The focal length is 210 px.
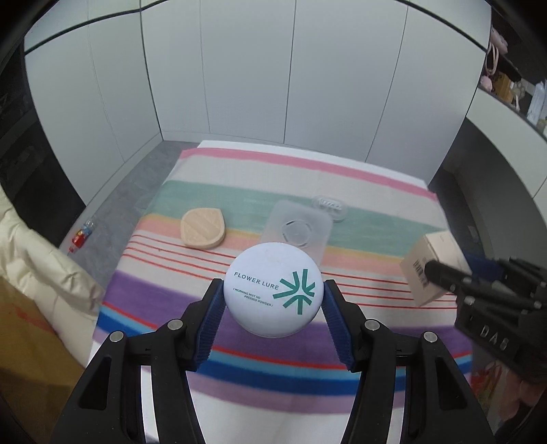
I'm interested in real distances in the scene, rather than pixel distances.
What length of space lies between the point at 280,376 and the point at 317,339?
2.35 inches

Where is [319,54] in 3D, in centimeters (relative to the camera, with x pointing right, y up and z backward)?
(21.6, 80.2, -68.8)

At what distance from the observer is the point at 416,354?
0.186ft

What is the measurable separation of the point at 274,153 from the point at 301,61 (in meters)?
0.733

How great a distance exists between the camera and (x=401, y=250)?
285 mm

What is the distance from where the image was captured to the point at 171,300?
22.6cm

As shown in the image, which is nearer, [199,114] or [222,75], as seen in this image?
[222,75]

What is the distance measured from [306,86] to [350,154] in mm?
445

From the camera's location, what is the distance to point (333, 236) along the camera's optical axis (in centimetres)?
29.4

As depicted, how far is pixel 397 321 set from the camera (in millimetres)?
219

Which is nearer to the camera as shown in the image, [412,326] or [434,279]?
[434,279]

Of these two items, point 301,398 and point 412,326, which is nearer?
point 301,398

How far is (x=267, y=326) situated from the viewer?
0.099 m

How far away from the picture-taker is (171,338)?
6.6 cm

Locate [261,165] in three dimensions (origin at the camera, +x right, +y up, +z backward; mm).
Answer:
(-19, 122, -381)

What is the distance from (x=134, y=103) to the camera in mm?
874

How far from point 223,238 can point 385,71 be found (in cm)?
97.7

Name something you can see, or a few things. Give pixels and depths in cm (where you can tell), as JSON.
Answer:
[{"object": "round white powder compact", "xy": [273, 290], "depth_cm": 10.6}, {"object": "cream padded jacket", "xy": [37, 273]}]
